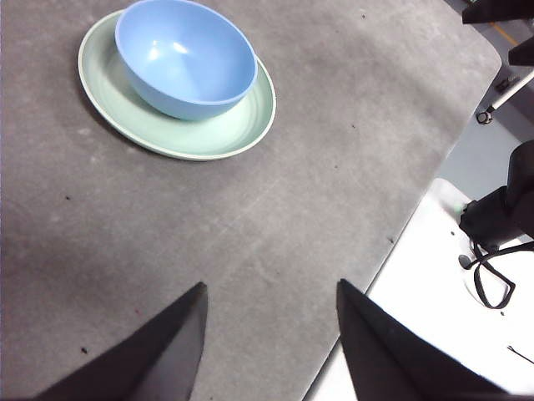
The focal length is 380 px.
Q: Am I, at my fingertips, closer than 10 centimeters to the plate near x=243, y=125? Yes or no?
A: no
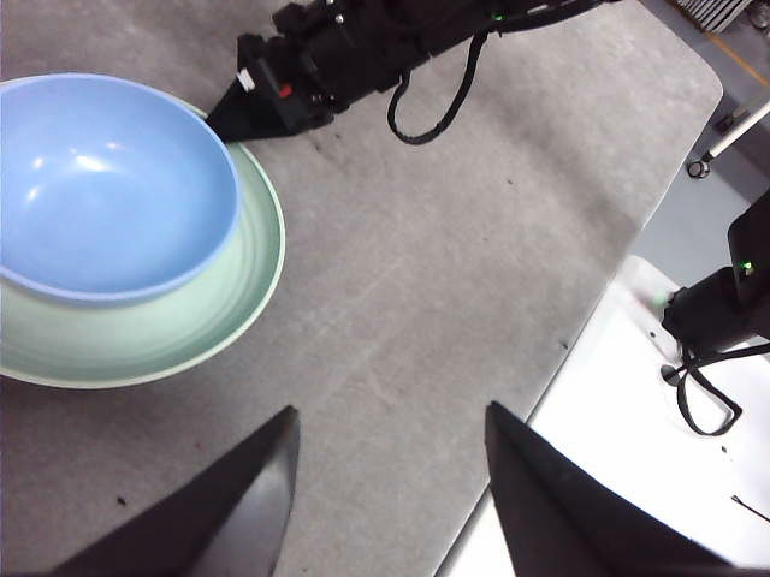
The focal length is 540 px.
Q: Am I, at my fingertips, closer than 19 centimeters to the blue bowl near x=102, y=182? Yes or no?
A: no
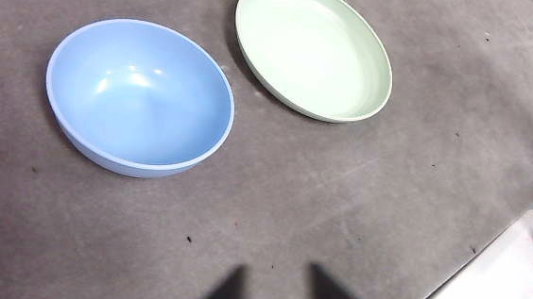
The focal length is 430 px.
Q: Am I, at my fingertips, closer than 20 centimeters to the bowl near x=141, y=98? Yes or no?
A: no
